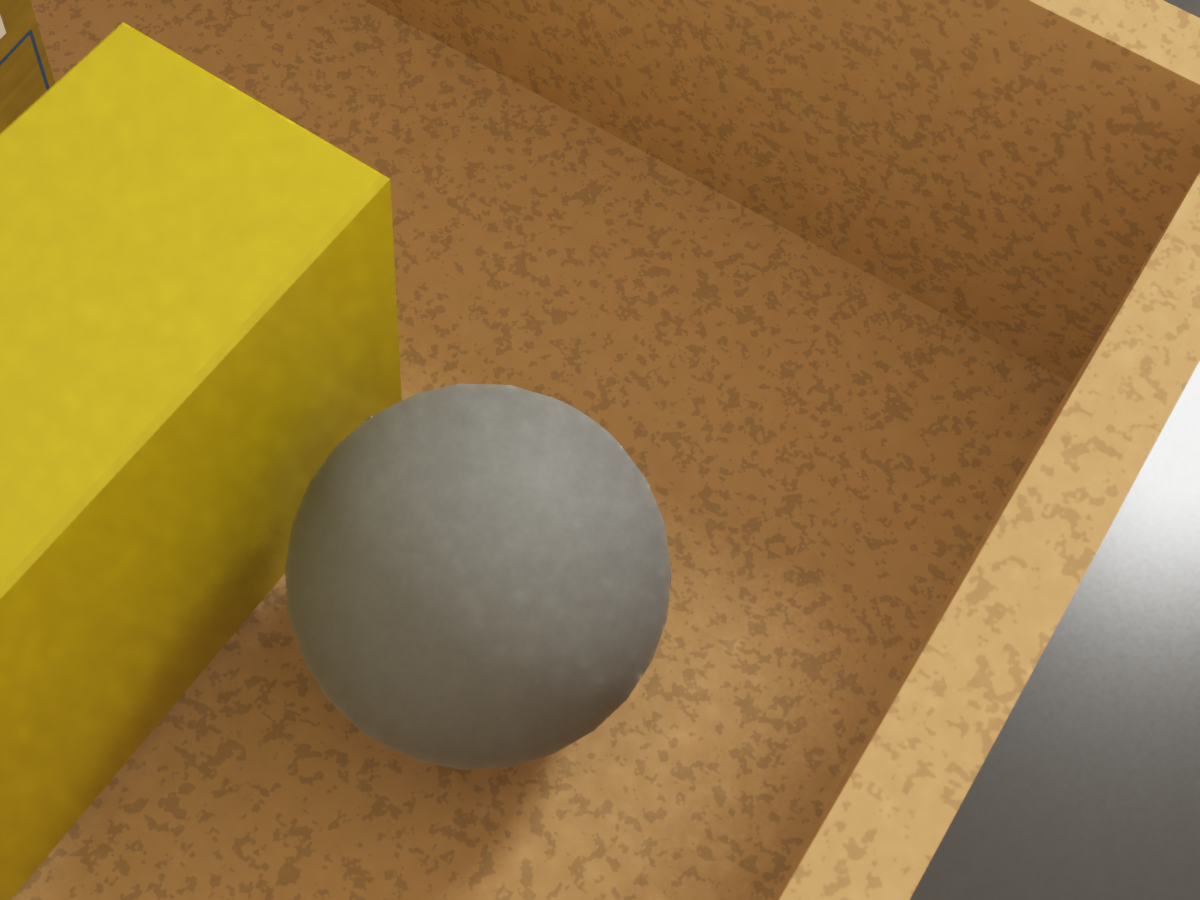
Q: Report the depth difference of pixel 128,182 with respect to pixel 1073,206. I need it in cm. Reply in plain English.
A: -4.5 centimeters, approximately.
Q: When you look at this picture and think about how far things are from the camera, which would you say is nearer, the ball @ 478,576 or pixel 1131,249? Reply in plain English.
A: The ball @ 478,576.
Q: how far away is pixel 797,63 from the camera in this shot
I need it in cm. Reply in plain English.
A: Pixel 797,63 sits about 27.2 centimeters away.
